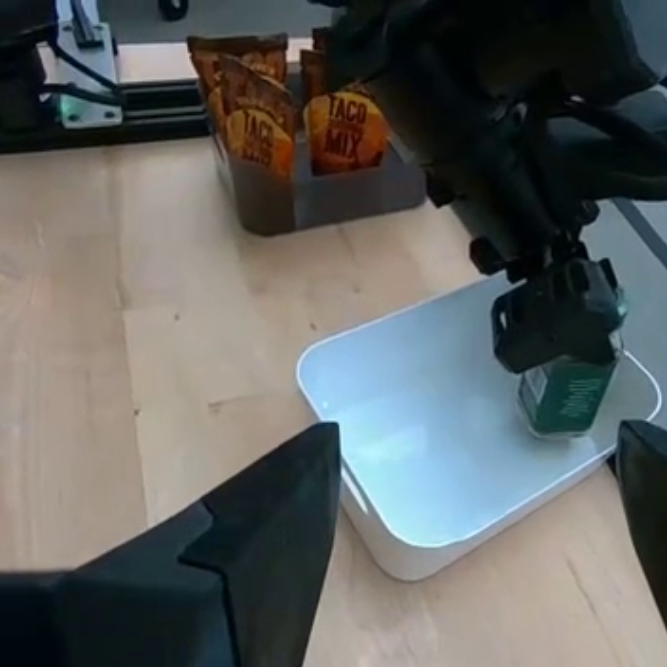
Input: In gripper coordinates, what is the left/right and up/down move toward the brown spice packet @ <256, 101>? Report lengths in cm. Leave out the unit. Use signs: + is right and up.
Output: [-13.5, 6.6]
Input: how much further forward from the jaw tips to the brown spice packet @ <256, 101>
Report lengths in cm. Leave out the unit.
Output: 41.2
